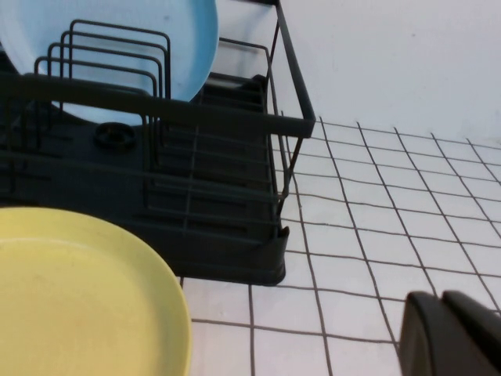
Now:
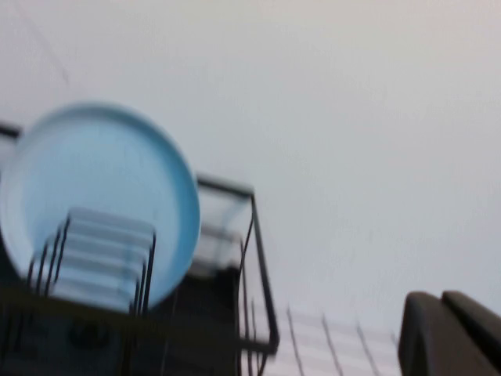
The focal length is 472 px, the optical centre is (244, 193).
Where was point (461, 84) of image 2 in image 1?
out of view
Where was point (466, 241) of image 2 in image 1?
out of view
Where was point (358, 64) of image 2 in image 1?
out of view
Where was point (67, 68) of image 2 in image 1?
out of view
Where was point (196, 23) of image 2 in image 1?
out of view
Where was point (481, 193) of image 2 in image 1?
out of view
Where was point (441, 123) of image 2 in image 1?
out of view
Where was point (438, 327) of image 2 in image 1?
on the gripper
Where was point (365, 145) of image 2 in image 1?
out of view
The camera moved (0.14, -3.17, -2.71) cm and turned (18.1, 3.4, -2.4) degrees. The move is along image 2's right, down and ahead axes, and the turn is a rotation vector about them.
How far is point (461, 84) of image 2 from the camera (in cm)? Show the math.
In image 1: out of view, so can't triangulate
Depth ≈ 47.3 cm
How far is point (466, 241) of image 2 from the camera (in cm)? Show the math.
In image 1: out of view, so can't triangulate
Depth ≈ 52.9 cm
